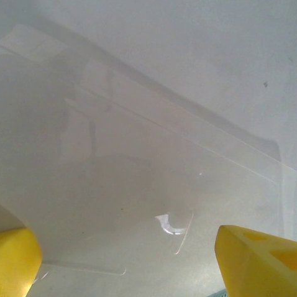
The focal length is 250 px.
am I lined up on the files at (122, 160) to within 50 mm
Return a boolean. true
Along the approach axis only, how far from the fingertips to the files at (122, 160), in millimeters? Approximately 12 mm.
